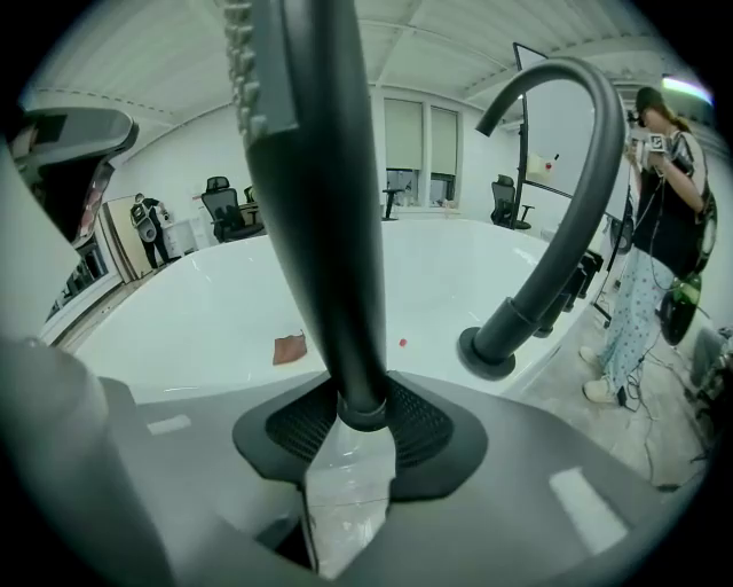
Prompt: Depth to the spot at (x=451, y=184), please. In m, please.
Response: Around 3.110 m.

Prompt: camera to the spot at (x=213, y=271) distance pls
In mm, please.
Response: Around 502 mm.

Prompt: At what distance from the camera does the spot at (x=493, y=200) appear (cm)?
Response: Around 313.3 cm.

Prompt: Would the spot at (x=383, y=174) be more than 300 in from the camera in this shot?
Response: Nope.

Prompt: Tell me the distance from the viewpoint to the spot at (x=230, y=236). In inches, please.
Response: Around 69.0 in.

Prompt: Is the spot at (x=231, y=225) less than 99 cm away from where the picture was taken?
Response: Nope.

